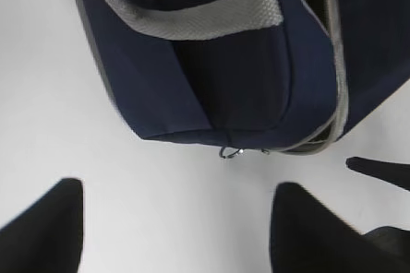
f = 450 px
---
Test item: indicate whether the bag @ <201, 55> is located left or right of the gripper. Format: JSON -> {"answer": "right"}
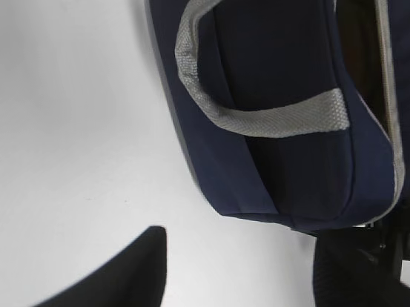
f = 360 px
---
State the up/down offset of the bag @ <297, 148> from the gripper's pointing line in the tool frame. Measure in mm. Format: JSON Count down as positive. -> {"down_mm": -10}
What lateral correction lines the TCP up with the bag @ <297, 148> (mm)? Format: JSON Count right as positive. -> {"right_mm": 30}
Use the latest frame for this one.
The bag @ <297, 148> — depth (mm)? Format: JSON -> {"answer_mm": 199}
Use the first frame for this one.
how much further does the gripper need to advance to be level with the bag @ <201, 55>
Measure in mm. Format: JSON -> {"answer_mm": 116}
